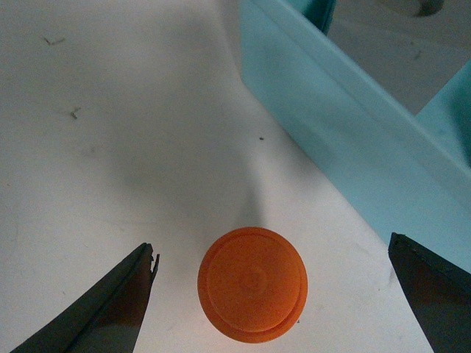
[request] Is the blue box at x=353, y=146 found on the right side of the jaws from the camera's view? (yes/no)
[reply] Yes.
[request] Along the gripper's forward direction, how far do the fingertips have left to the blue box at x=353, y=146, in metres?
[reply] 0.087
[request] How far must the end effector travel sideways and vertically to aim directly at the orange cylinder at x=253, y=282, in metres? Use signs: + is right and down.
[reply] [-0.001, 0.024]
